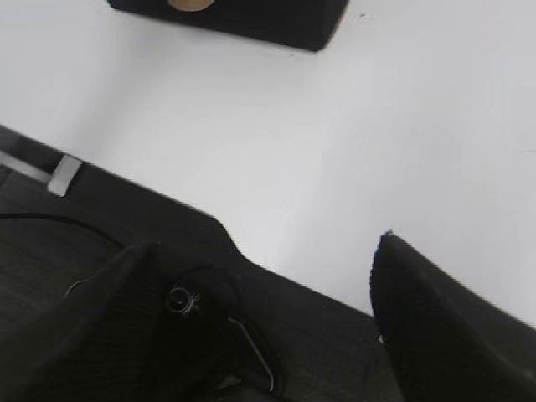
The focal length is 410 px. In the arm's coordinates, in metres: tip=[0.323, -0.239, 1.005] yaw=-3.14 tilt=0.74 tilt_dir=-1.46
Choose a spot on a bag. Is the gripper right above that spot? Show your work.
Bag: at (251, 17)
Where the gripper would land: (295, 313)
Offset right in the image ≈ -0.026 m
Offset up in the image ≈ 0.244 m
Image right, in the arm's axes = (cos(yaw), sin(yaw)) = (cos(-3.14), sin(-3.14)) = (-1.000, -0.002)
Image up, in the arm's axes = (-sin(yaw), cos(yaw)) = (0.002, -1.000)
Move = offset right × image right + offset up × image up = -0.026 × (-1.000, -0.002) + 0.244 × (0.002, -1.000) = (0.026, -0.244) m
New position = tip + move = (0.323, -0.239) + (0.026, -0.244) = (0.349, -0.483) m
Distance to move = √(0.026² + (-0.244)²) = 0.245 m
Lined up (within 0.02 m)? 0.245 ≥ 0.02, so no
